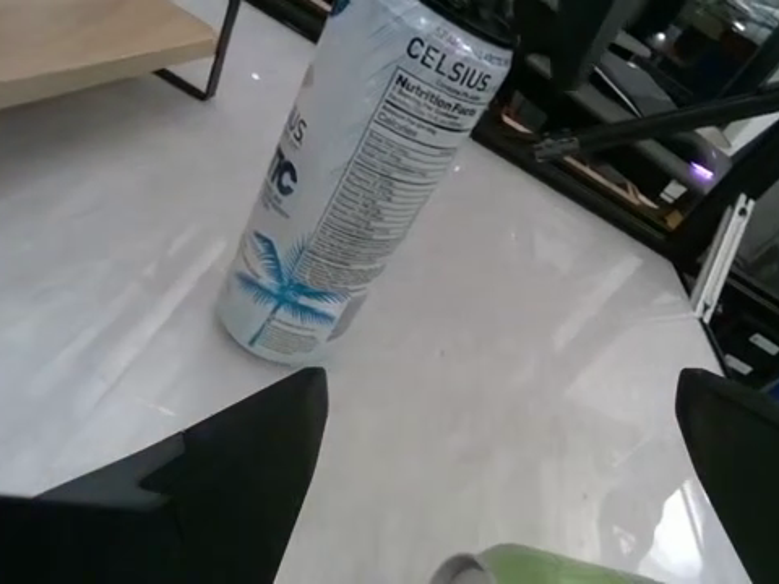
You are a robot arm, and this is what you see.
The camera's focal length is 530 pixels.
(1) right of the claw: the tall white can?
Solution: no
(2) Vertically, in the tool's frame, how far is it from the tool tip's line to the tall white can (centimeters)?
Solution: up: 3.4 centimetres
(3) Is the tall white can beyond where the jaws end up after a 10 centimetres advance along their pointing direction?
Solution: no
